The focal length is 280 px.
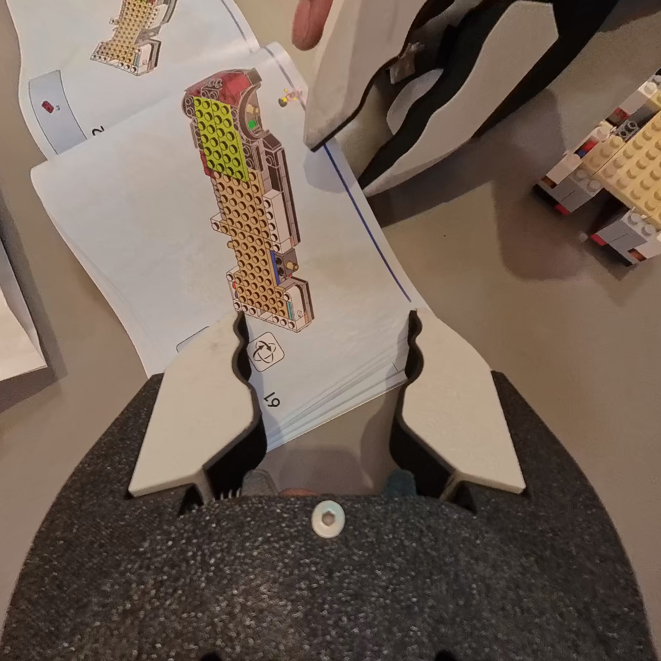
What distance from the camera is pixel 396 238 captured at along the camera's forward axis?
6.08 inches

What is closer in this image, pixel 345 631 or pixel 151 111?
pixel 345 631

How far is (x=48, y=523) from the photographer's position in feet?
0.172

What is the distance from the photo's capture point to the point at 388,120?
156 mm

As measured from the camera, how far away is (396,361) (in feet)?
0.468

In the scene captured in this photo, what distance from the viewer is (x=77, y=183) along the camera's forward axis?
4.85 inches

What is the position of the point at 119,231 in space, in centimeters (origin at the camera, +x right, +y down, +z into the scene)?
(-9.7, -4.6, 12.8)

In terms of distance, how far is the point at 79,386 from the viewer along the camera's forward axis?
14.0 cm

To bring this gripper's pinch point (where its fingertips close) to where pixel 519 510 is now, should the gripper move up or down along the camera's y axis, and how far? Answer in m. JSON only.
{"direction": "down", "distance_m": 0.045}

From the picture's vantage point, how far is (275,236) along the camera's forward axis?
0.138m

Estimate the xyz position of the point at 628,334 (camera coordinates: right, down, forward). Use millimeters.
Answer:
(156, 2, 146)

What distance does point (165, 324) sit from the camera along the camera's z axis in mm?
136

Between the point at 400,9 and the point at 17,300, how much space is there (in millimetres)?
201

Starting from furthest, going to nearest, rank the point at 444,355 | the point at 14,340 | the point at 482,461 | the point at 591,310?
the point at 591,310
the point at 14,340
the point at 444,355
the point at 482,461

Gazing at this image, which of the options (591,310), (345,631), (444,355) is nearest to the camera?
(345,631)

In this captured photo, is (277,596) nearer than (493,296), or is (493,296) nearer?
(277,596)

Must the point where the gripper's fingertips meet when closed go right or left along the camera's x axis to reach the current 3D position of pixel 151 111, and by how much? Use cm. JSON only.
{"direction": "left", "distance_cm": 8.1}

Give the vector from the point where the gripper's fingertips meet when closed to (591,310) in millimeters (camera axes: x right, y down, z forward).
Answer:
(140, -1, 4)

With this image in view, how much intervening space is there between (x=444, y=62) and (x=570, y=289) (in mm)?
133

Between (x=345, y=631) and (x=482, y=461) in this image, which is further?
(x=482, y=461)

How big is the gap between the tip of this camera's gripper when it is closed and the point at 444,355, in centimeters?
6.6

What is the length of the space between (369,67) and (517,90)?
6.8cm

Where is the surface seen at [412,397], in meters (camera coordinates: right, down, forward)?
(0.023, 0.019, 0.079)

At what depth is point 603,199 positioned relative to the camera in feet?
0.516

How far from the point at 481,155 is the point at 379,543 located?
0.649 ft

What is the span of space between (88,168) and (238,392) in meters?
0.129
